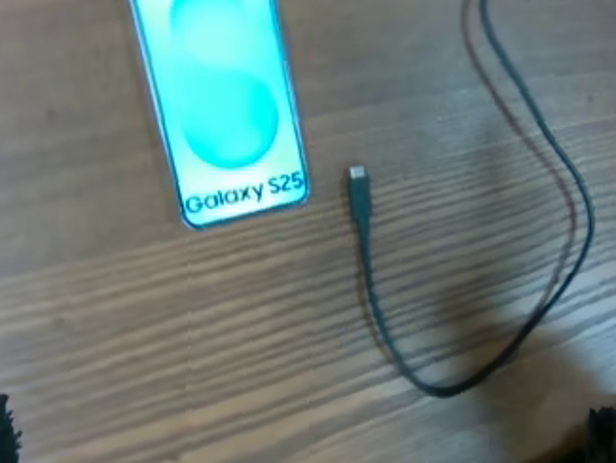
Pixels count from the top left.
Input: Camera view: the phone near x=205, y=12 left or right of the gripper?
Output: Left.
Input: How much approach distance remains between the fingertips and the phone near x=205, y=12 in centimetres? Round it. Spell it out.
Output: Twenty-five centimetres.
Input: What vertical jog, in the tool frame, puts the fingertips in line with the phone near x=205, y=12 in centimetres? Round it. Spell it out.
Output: Up: three centimetres.
